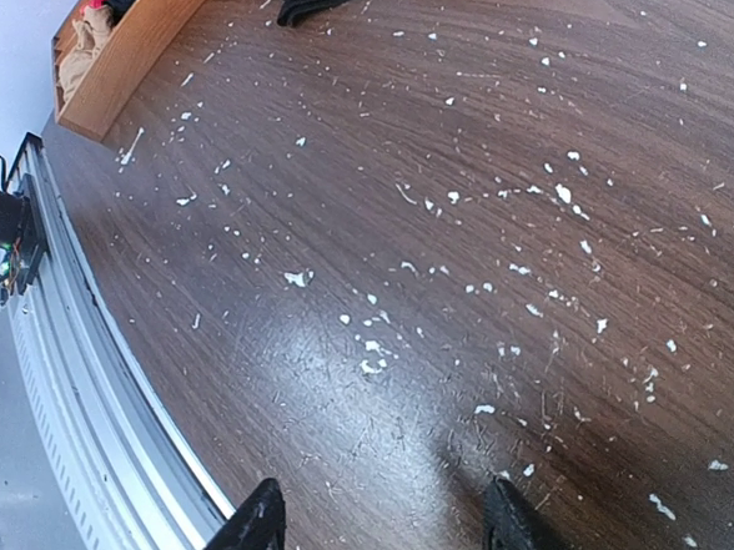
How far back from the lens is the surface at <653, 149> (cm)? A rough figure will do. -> Around 12 cm.
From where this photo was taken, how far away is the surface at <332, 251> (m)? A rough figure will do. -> Around 0.17 m.
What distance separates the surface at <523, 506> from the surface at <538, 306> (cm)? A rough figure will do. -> About 7 cm, straight-line.
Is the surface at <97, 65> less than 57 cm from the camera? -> yes
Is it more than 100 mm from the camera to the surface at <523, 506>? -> no
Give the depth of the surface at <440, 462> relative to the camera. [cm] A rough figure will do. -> 13 cm or so.
